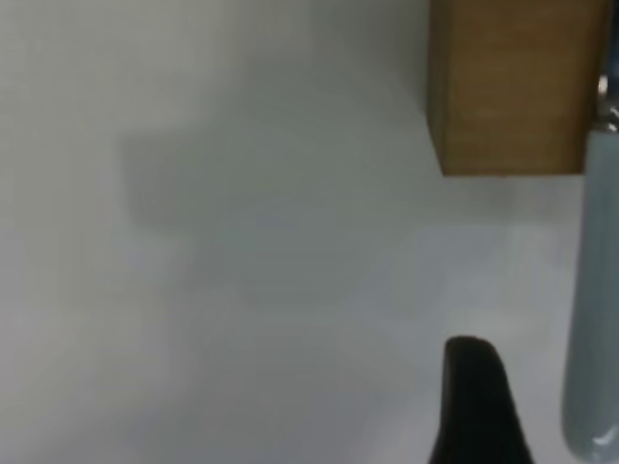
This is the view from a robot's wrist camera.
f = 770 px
Tell me which of the handle at (x=605, y=310) and the surface at (x=408, y=202) sits nearer to the lens. Answer: handle at (x=605, y=310)
Where along the depth axis is the surface at (x=72, y=296), counting from the camera? In mm, please. Answer: 192
How far into the scene is the surface at (x=249, y=143), counting from the camera? In mm, please. Answer: 172
